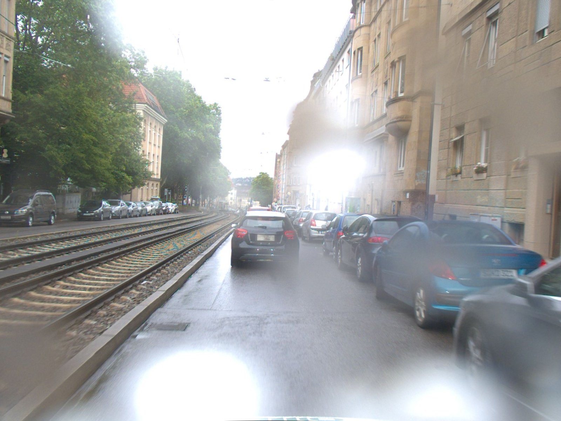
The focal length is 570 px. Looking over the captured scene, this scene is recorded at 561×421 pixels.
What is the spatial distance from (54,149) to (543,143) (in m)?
30.4

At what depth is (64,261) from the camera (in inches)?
509

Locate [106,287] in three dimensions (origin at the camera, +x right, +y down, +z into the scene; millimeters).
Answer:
(-3235, 1367, 10463)

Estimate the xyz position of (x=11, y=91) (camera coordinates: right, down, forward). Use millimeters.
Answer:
(-16084, -6773, 33530)

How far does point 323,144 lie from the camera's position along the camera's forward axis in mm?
62086

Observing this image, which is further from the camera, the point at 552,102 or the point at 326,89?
the point at 326,89

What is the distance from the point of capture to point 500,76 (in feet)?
54.3

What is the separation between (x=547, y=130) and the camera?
13767 mm

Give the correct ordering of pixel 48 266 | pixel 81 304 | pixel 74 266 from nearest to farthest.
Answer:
pixel 81 304 → pixel 48 266 → pixel 74 266

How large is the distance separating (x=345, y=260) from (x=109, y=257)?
614cm

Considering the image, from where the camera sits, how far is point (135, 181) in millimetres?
63149

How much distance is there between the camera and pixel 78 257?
1384cm

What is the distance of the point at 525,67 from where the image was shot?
1522 cm

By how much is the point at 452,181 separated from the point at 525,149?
4946 mm

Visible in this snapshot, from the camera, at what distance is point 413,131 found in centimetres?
2577

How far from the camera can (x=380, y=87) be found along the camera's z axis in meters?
33.7

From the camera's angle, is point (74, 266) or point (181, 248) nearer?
point (74, 266)

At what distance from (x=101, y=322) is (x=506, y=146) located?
41.6 ft

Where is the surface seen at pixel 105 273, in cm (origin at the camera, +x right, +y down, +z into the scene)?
(-389, 133, 1246)

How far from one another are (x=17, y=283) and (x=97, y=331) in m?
4.16

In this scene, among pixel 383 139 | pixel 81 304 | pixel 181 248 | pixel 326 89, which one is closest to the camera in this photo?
pixel 81 304

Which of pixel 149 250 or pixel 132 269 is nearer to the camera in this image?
pixel 132 269

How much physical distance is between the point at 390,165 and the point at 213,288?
21.1 metres
